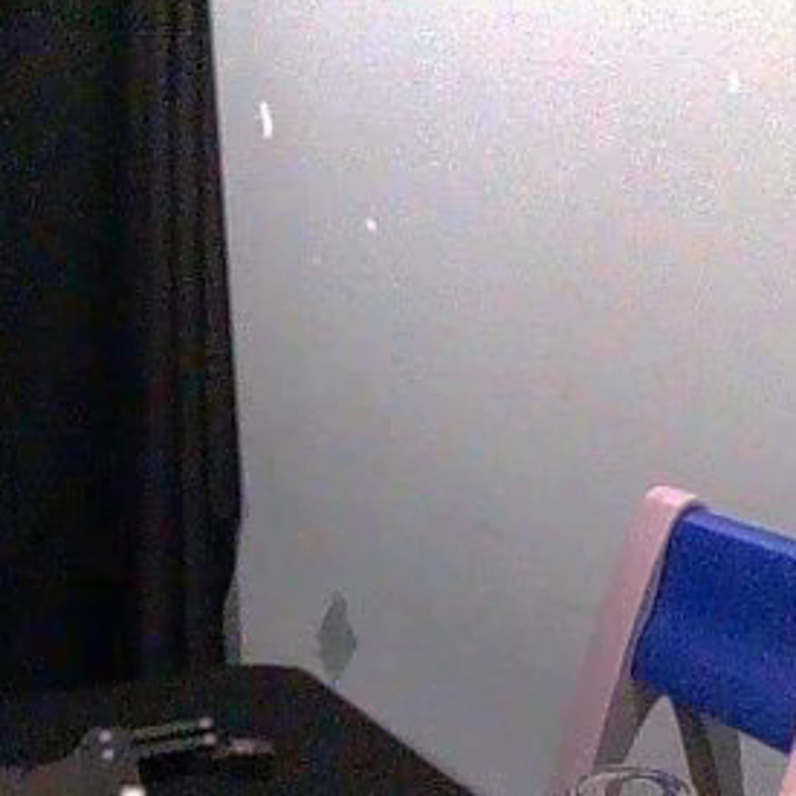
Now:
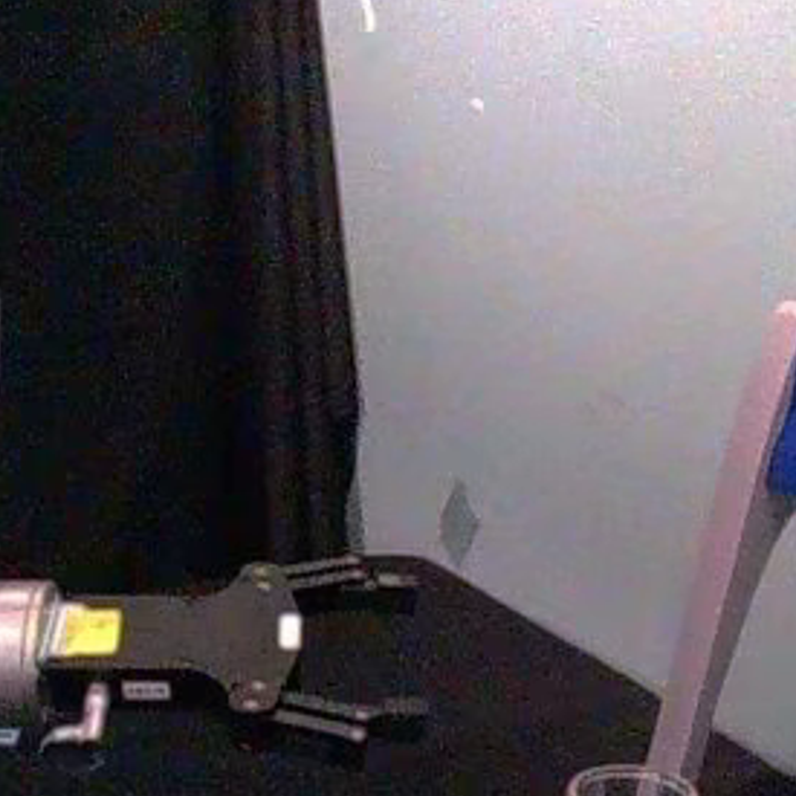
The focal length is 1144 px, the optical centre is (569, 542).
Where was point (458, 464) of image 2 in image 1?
[340, 578]
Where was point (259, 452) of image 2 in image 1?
[133, 552]
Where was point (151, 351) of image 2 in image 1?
[23, 447]
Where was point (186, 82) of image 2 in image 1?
[74, 176]
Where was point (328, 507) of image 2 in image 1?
[204, 614]
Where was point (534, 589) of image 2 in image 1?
[410, 713]
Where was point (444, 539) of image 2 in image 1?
[322, 654]
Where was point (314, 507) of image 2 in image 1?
[189, 618]
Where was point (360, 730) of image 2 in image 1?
out of view
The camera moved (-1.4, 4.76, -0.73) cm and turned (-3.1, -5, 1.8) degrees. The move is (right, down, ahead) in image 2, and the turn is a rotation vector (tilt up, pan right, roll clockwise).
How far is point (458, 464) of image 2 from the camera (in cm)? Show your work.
Same point in image 1: (340, 578)
Lens distortion: small
Without the rotation = (340, 578) rotated by (3.1, 5, -1.8) degrees = (443, 522)
Shift in y = 522 - 464 = 58 px
Pixels from centre = 522 - 542 = -20 px
Depth = (focal length · move down - pixels from centre · move ahead) / shift = (1144 · 4.76 - (-20) · (-0.73)) / 58 = (5445.44 - 14.6) / 58 = 5430.84 / 58 = 93.6 cm
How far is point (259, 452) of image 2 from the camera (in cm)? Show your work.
Same point in image 1: (133, 552)
Lens distortion: small
Without the rotation = (133, 552) rotated by (3.1, 5, -1.8) degrees = (243, 502)
Shift in y = 502 - 452 = 50 px
Pixels from centre = 502 - 542 = -40 px
Depth = (focal length · move down - pixels from centre · move ahead) / shift = (1144 · 4.76 - (-40) · (-0.73)) / 50 = (5445.44 - 29.2) / 50 = 5416.24 / 50 = 108.3 cm
